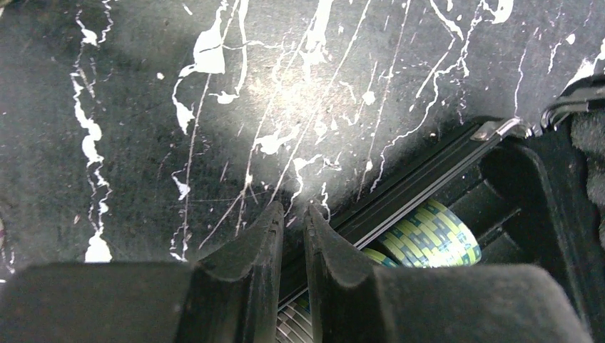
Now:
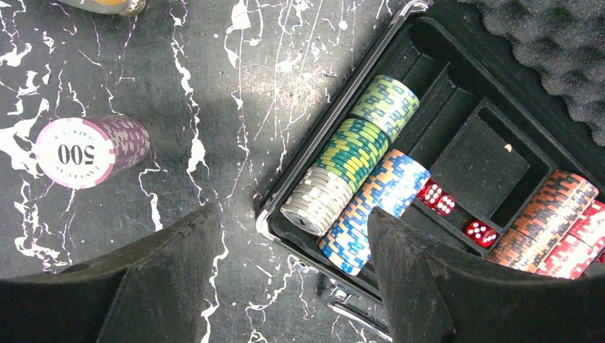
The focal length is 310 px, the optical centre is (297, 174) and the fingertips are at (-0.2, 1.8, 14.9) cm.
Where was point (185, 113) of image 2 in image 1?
[83, 196]
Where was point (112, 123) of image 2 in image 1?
out of view
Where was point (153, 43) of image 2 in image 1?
[34, 66]
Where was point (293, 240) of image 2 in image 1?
out of view
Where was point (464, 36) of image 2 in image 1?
[558, 188]
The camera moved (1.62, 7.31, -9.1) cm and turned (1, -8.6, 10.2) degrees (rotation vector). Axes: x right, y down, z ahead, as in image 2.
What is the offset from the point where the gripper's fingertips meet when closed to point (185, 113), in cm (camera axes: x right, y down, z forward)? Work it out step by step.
In image 1: (83, 196)
Lens distortion: small
Without the rotation = (83, 196) rotated by (-1, 8.6, -10.2) degrees = (152, 230)
Shift in y = 230 − 113 = 117 px
Pixels from centre = 230 − 174 = 56 px
Depth = (focal length × move down − pixels from centre × move ahead) ÷ shift = (310 × 7.31 − 56 × (-9.1)) ÷ 117 = (2266.1 − (-509.6)) ÷ 117 = 2775.7 ÷ 117 = 23.7 cm
Right of the camera = (x − centre x) × depth ÷ focal length = (185 − 297) × 23.7 ÷ 310 = -8.6 cm
Down from the camera = (y − centre y) × depth ÷ focal length = (113 − 174) × 23.7 ÷ 310 = -4.7 cm
From the fingertips = (right, down, depth) − fingertips = (-8.6, -4.7, 23.7) − (-0.2, 1.8, 14.9) = (-8.4, -6.5, 8.8) cm
Between the fingers? no
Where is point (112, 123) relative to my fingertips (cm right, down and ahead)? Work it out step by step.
In image 1: out of view, so can't triangulate
Depth by eye ≈ 18.9 cm
Right of the camera ≈ -11.4 cm
Down from the camera ≈ -3.2 cm
From the fingertips = (right, down, depth) − fingertips = (-11.4, -3.2, 18.9) − (-0.2, 1.8, 14.9) = (-11.2, -5.0, 4.0) cm
Between the fingers? no
